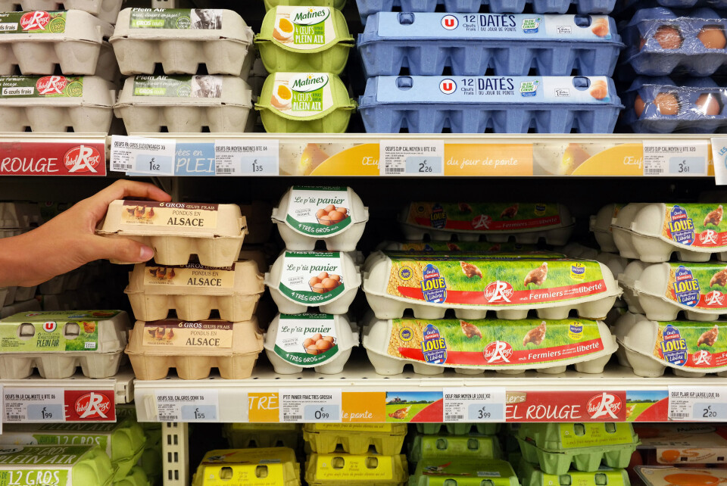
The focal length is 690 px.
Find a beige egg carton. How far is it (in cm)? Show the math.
Pixel: (179, 230)
Edges: (102, 221), (243, 238)
Span in the image = √((243 - 102)² + (238 - 221)²) = 142 px
True span ≈ 15.3 cm
Depth = focal length × true span / span in the image = 690 × 15.3 / 142 = 74.3 cm
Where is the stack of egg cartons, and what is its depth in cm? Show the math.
Pixel: (315, 278)
Edges: (306, 366), (324, 188)
Span in the image = √((324 - 306)² + (366 - 188)²) = 179 px
True span ≈ 20.6 cm
Depth = focal length × true span / span in the image = 690 × 20.6 / 179 = 79.4 cm
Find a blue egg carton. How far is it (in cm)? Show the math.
Pixel: (488, 44)
Edges: (359, 44), (622, 44)
Span in the image = 622 - 359 = 263 px
True span ≈ 30.8 cm
Depth = focal length × true span / span in the image = 690 × 30.8 / 263 = 80.8 cm
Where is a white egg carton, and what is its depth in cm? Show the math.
Pixel: (183, 46)
Edges: (110, 42), (250, 46)
Span in the image = √((250 - 110)² + (46 - 42)²) = 140 px
True span ≈ 16.1 cm
Depth = focal length × true span / span in the image = 690 × 16.1 / 140 = 79.4 cm
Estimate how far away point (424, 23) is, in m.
0.803
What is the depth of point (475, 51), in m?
0.806
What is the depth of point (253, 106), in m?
0.849
